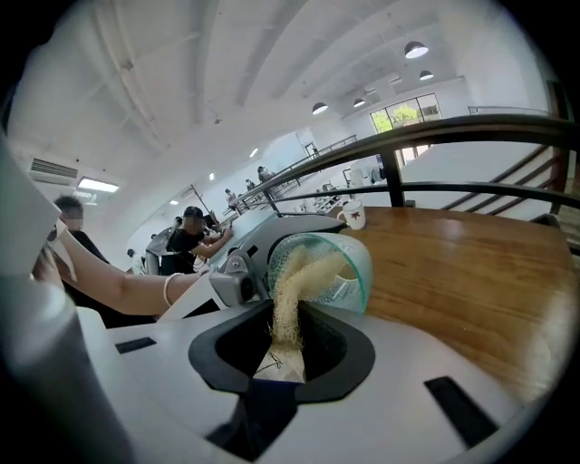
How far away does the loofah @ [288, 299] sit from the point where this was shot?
0.090 m
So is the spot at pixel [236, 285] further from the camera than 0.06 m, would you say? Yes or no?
yes
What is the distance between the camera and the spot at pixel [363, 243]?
0.430 m
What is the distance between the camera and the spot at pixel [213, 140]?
3.039 m
